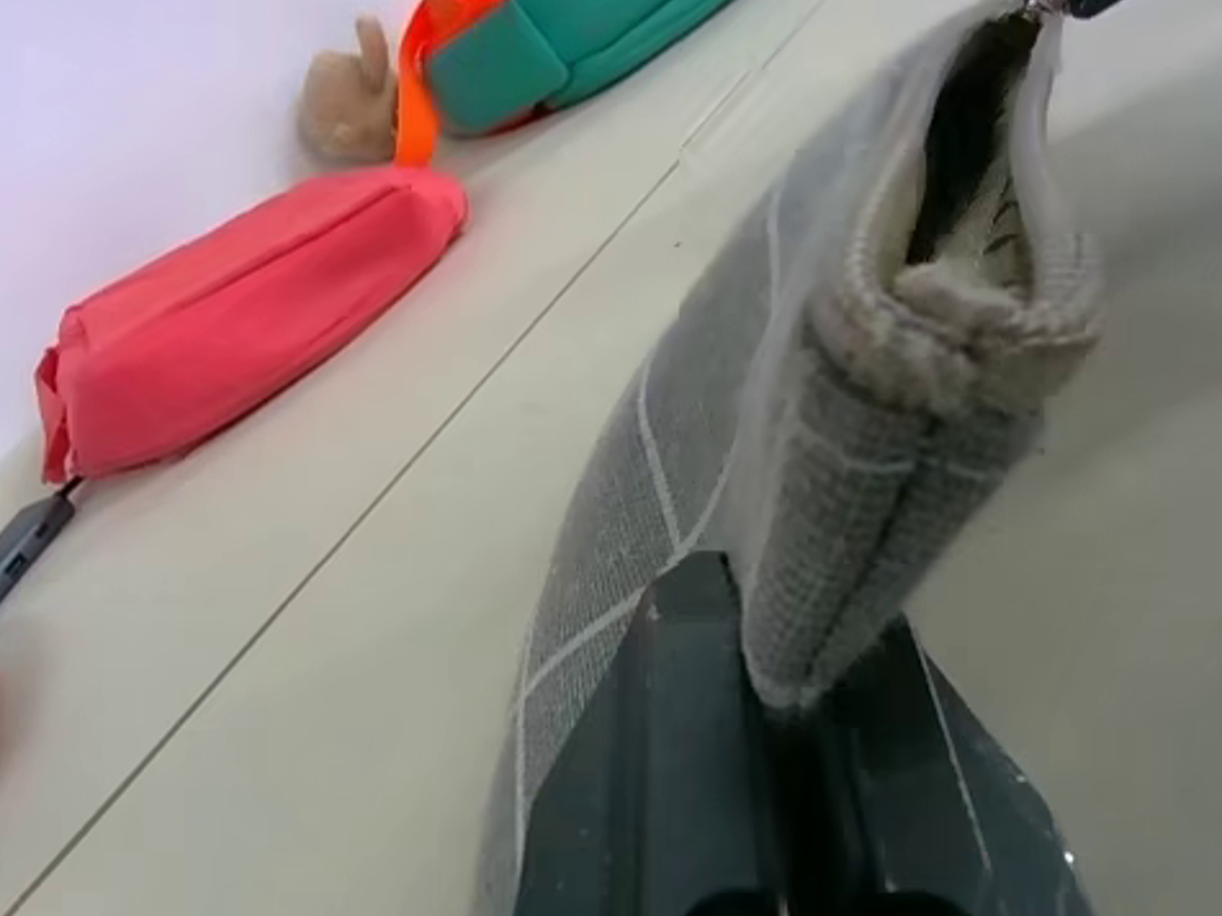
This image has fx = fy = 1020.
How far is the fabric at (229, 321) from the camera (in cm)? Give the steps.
True size ~ 21.6 cm
Opposite edges: (44, 425), (462, 192)
Size in pixels = sqrt((462 - 44)**2 + (425 - 192)**2) = 479 px
Depth = focal length * true size / size in pixels = 1020 * 21.6 / 479 = 46.0 cm
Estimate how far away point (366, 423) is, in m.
0.363
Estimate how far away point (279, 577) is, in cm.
30.1
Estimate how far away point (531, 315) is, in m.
0.359
